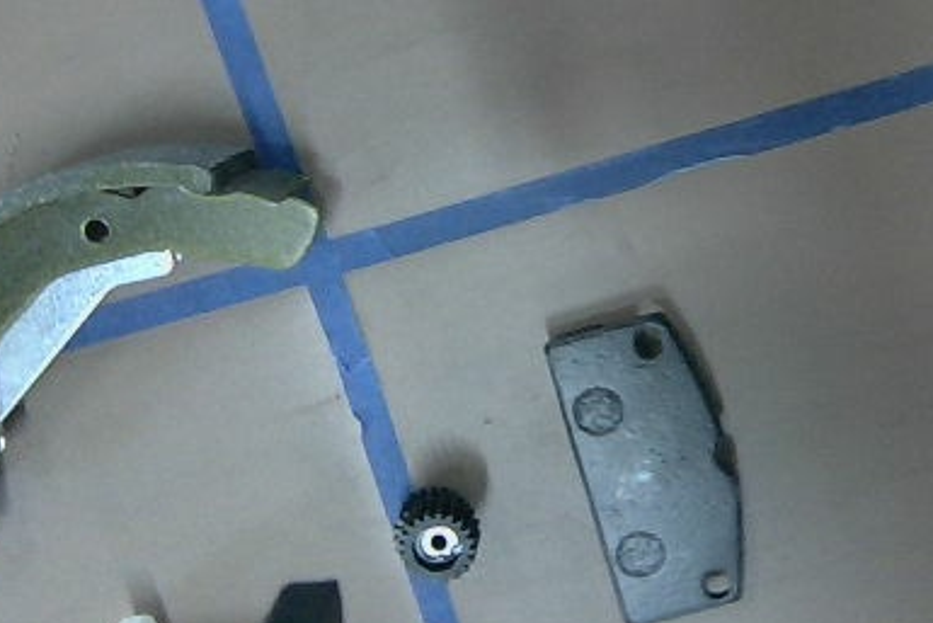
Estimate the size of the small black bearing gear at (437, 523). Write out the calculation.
Actual size ~ 2.4 cm
Edge pixels: (437, 488), (437, 578)
Apparent size = 578 - 488 = 90 px
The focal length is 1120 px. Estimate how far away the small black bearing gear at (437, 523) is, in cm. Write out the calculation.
Depth = focal length * actual size / apparent size = 1120 * 2.4 / 90 = 29.9 cm
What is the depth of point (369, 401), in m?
0.316
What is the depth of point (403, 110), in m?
0.298
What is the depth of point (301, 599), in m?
0.138
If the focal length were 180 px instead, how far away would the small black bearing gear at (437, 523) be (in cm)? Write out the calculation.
Depth = focal length * actual size / apparent size = 180 * 2.4 / 90 = 4.8 cm
